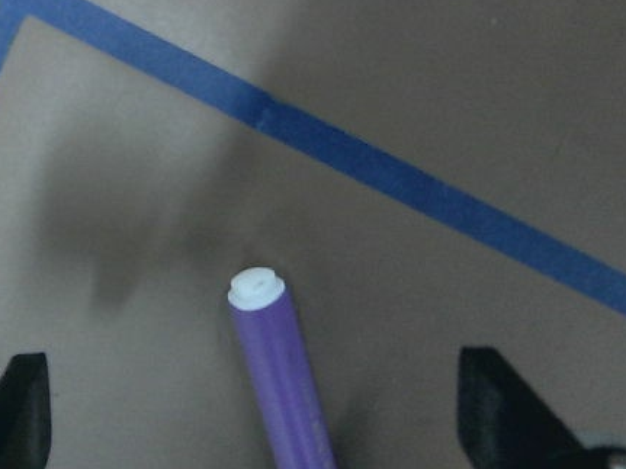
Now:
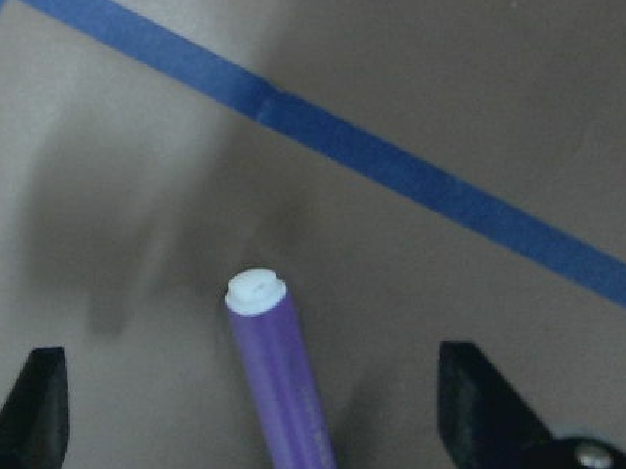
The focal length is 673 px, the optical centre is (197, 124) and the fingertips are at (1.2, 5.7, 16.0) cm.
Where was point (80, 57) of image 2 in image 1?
[92, 70]
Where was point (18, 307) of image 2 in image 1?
[32, 304]
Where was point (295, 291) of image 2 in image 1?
[293, 288]
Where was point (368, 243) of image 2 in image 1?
[361, 243]
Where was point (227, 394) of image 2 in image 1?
[228, 387]
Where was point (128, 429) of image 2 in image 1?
[134, 419]
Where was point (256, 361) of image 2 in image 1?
[257, 356]
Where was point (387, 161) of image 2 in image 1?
[378, 167]
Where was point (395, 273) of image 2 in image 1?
[388, 273]
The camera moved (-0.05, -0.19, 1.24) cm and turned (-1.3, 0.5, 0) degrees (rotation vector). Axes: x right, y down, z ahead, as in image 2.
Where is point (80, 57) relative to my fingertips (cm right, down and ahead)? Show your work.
Same point in image 1: (92, 70)
Lens distortion: small
Without the rotation = (92, 70) rotated by (1.3, -0.5, 0) degrees = (86, 55)
Disparity in x = 86 - 80 = 6 px, too small to triangulate
Depth by eye ≈ 15.9 cm
Right of the camera = (x - centre x) · depth / focal length = (80 - 197) · 15.9 / 673 = -2.8 cm
Down from the camera = (y - centre y) · depth / focal length = (57 - 124) · 15.9 / 673 = -1.6 cm
From the fingertips = (right, down, depth) - fingertips = (-2.8, -1.6, 15.9) - (1.2, 5.7, 16.0) = (-4.0, -7.3, -0.1) cm
Is that point where the fingertips would close? no
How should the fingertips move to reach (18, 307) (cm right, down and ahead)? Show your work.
Same point in image 1: (32, 304)
Lens distortion: small
Without the rotation = (32, 304) rotated by (1.3, -0.5, 0) degrees = (27, 288)
Disparity in y = 288 - 307 = -19 px
Pixels from centre = 288 - 124 = 164 px
Depth = (focal length · move down - pixels from centre · move ahead) / disparity = (673 · (-0.19) - 164 · 1.24) / (-19) = (-127.87 - 203.36) / (-19) = -331.23 / (-19) = 17.4 cm
Right of the camera = (x - centre x) · depth / focal length = (18 - 197) · 17.4 / 673 = -4.6 cm
Down from the camera = (y - centre y) · depth / focal length = (307 - 124) · 17.4 / 673 = 4.7 cm
From the fingertips = (right, down, depth) - fingertips = (-4.6, 4.7, 17.4) - (1.2, 5.7, 16.0) = (-5.8, -1.0, 1.4) cm
Is that point where the fingertips would close? no
